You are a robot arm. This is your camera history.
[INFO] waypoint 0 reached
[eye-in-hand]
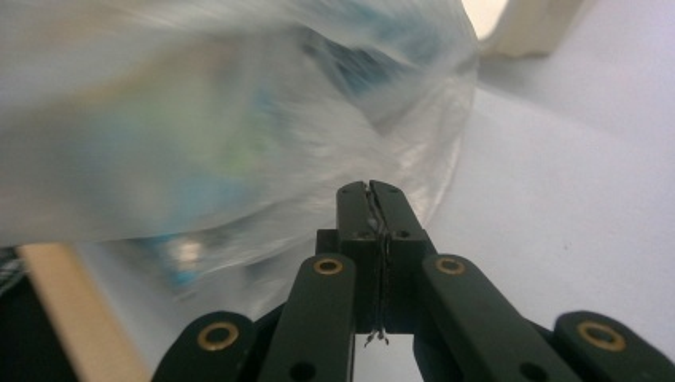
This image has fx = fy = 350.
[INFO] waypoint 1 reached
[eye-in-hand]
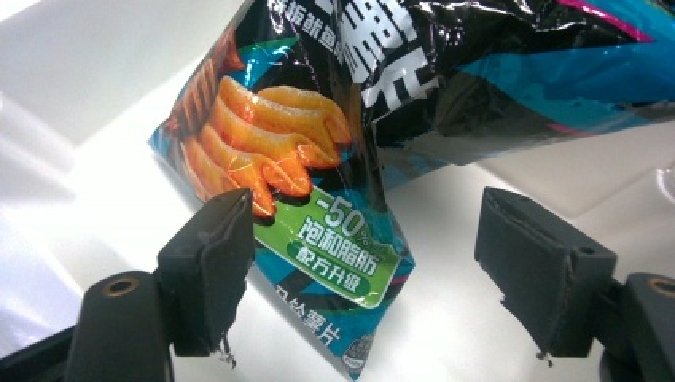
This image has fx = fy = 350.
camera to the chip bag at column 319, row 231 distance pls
138mm.
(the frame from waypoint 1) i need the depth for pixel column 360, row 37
95mm.
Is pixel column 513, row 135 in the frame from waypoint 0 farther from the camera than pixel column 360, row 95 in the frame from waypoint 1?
Yes.
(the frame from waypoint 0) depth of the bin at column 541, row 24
206mm.
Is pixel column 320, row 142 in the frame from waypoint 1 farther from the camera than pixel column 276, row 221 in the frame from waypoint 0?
No.
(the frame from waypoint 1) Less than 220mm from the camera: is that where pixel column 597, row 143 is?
Yes.
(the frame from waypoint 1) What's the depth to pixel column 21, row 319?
176mm.
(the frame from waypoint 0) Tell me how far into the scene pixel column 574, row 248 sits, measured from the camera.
168mm.
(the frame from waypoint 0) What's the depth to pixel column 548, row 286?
161mm.
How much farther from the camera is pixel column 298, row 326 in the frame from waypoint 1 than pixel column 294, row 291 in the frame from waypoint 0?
110mm.
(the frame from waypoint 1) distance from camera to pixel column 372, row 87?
96mm.
